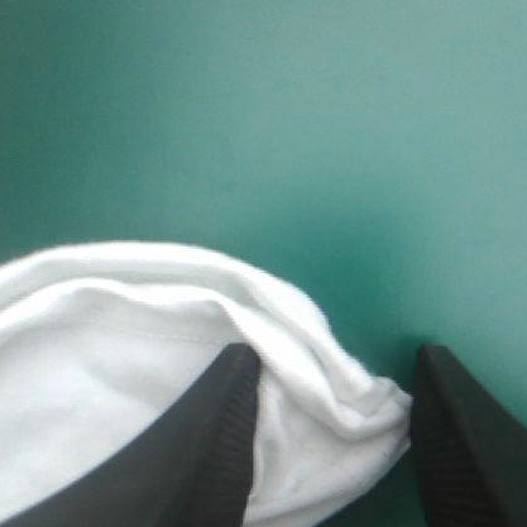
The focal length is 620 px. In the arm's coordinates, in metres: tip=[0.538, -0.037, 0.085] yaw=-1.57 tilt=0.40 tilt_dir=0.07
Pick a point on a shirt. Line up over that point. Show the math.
Shirt: at (94, 369)
Where the gripper would land: (338, 389)
Error right in the picture ~ -0.047 m
Error up in the picture ~ 0.003 m
Picture right, in the arm's axes = (cos(yaw), sin(yaw)) = (cos(-1.57), sin(-1.57)) = (0.001, -1.000)
Picture up, in the arm's axes = (-sin(yaw), cos(yaw)) = (1.000, 0.001)
Move = error right * picture right + error up * picture up = -0.047 * (0.001, -1.000) + 0.003 * (1.000, 0.001) = (0.003, 0.047) m
New position = tip + move = (0.538, -0.037) + (0.003, 0.047) = (0.541, 0.010) m
Distance to move = sqrt(0.003**2 + 0.047**2) = 0.047 m
Lined up before moving (within 0.02 m)? 0.047 >= 0.02, so no
